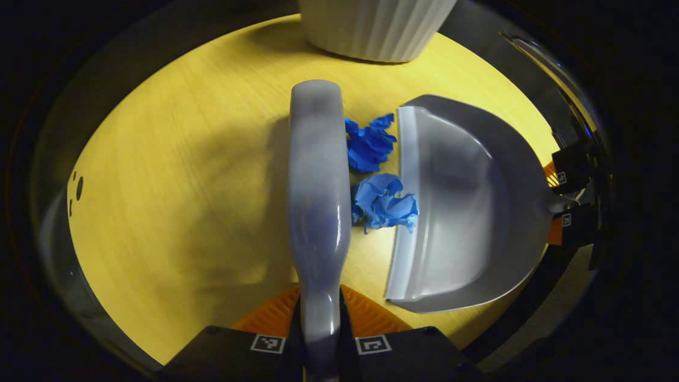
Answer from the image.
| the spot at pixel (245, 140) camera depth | 140 mm |
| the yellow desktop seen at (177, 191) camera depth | 124 mm |
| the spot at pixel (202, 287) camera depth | 115 mm |
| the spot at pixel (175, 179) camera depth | 125 mm |
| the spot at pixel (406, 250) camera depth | 148 mm |
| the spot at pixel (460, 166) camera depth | 167 mm |
